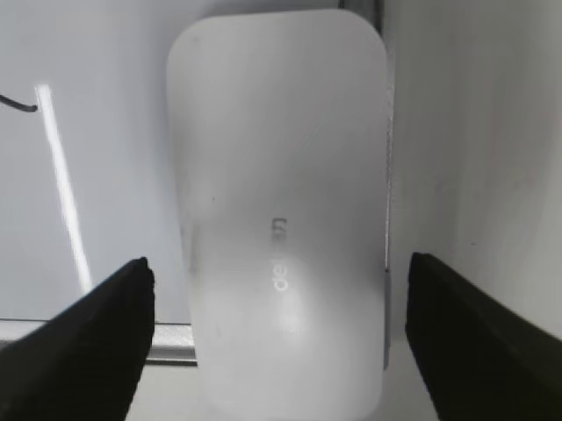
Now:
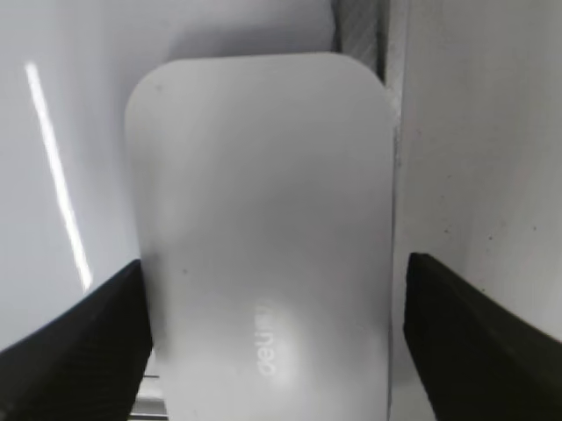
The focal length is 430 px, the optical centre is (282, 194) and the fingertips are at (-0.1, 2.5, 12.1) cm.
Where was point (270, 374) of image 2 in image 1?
[283, 290]
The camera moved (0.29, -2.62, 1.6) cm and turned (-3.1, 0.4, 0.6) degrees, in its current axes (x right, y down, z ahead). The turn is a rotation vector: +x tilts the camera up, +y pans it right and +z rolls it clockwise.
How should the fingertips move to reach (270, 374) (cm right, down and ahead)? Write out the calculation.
Same point in image 1: (283, 290)
Lens distortion: small
Corrected for the turn = (283, 290) rotated by (3.1, -0.4, -0.6) degrees = (281, 266)
Shift in y = 266 - 374 = -108 px
Pixels from centre = 266 - 194 = 72 px
Depth = (focal length * move down - pixels from centre * move ahead) / shift = (430 * (-2.62) - 72 * 1.6) / (-108) = (-1126.6 - 115.2) / (-108) = -1241.8 / (-108) = 11.5 cm
Right of the camera = (x - centre x) * depth / focal length = (270 - 282) * 11.5 / 430 = -0.3 cm
Down from the camera = (y - centre y) * depth / focal length = (374 - 194) * 11.5 / 430 = 4.8 cm
From the fingertips = (right, down, depth) - fingertips = (-0.3, 4.8, 11.5) - (-0.1, 2.5, 12.1) = (-0.2, 2.3, -0.6) cm
Would the fingertips close on that exact spot? maybe
